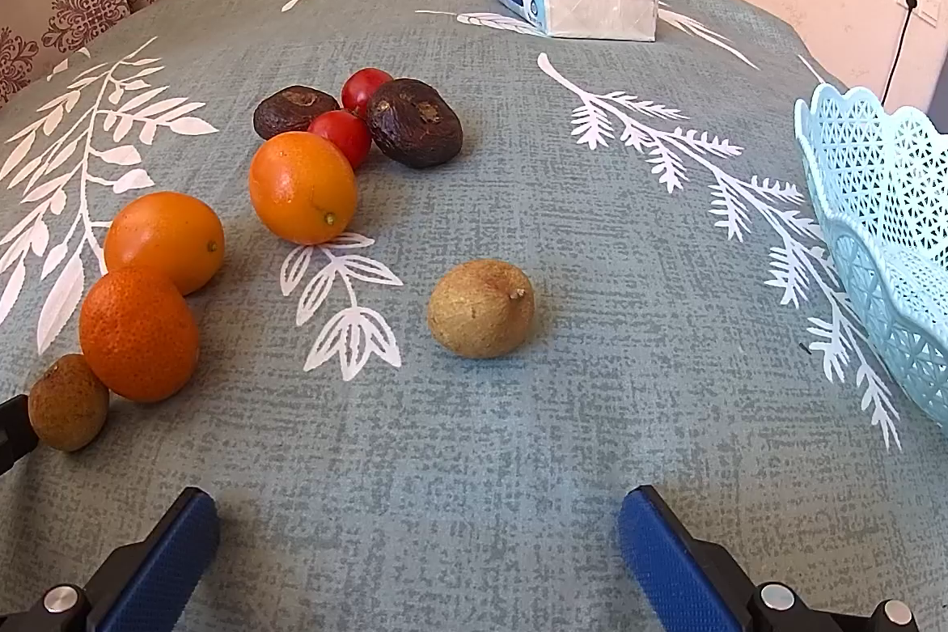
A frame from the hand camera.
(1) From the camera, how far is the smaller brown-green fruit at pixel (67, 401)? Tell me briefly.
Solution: 11 cm, roughly.
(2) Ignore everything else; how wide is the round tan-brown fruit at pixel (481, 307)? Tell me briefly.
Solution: I'd estimate 3 cm.
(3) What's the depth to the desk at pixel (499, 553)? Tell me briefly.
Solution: 10 cm from the camera.
